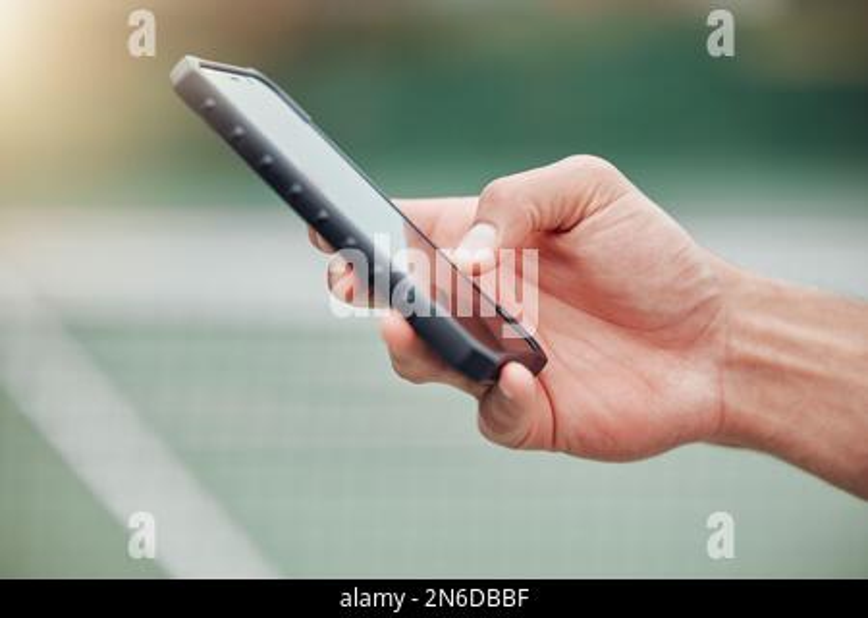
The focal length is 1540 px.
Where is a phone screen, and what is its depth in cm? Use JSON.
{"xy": [369, 207], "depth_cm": 50.1}
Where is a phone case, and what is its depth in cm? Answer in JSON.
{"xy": [334, 219], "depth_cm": 47.5}
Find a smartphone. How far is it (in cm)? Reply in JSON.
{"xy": [353, 219], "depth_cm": 48.0}
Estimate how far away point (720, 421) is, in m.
0.577
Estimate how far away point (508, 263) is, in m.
0.579
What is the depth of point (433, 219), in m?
0.609
